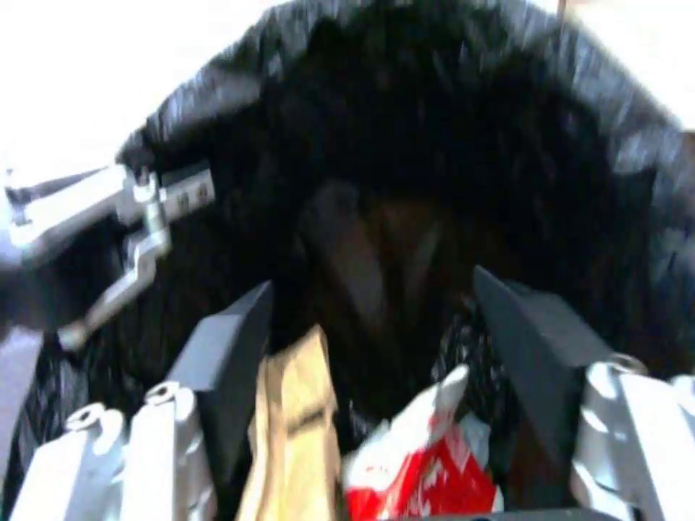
1. Do you think the surface at <66, 285> or the surface at <166, 119> is closer to the camera?
the surface at <66, 285>
2. What's the z-distance of the surface at <170, 108> from the camera? (in centimeters)
20 centimeters
3. distance from camera to the surface at <145, 178>? (in centimeters)
20 centimeters
4. What is the distance between the camera and the surface at <203, 201>? (in centimeters)
23 centimeters
5. What is the distance between the camera and the surface at <35, 297>? (in centimeters)
15 centimeters
6. How far from the camera would you say the surface at <80, 26> is? (in centimeters)
41 centimeters
7. How far from the surface at <35, 297> is the surface at <66, 285>? (in centimeters)
1 centimeter
8. How distant is the surface at <166, 119> from the surface at <203, 201>? (in centimeters)
5 centimeters
